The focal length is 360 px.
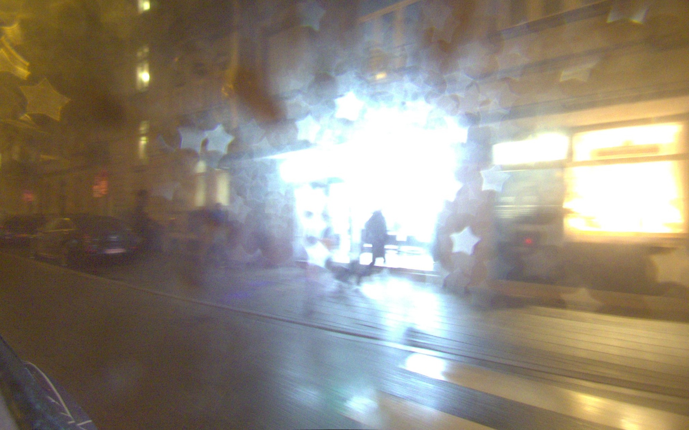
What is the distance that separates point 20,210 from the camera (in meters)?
27.8

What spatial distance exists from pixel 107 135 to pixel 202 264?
12.9 metres

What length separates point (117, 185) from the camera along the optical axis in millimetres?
17620

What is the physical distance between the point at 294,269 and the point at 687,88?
8.44m

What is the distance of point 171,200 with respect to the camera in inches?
587

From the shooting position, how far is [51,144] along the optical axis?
24.0 meters

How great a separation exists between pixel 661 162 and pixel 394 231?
4.29m

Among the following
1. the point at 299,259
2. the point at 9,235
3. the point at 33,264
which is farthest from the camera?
the point at 9,235

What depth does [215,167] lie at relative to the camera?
1121 centimetres

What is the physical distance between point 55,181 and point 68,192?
8.77 ft

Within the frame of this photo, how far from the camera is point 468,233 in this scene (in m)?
7.32

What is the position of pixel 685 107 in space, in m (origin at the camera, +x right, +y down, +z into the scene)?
(5.07, -1.51, 5.24)

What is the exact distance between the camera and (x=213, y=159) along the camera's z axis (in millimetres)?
10603

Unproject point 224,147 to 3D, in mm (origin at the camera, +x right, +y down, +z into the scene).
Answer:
(-3983, -2230, 12437)

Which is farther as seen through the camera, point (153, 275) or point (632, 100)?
point (153, 275)

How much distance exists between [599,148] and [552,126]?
2.66 ft

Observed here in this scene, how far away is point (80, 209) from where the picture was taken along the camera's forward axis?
21106 mm

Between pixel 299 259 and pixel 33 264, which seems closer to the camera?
pixel 299 259

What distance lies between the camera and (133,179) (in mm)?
16947

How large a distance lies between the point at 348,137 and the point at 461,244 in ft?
10.4

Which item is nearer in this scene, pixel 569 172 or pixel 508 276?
pixel 569 172

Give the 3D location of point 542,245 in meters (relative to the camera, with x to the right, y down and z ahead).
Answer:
(3.68, 0.56, 6.50)

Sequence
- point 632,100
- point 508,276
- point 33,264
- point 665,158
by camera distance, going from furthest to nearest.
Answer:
point 33,264
point 508,276
point 665,158
point 632,100
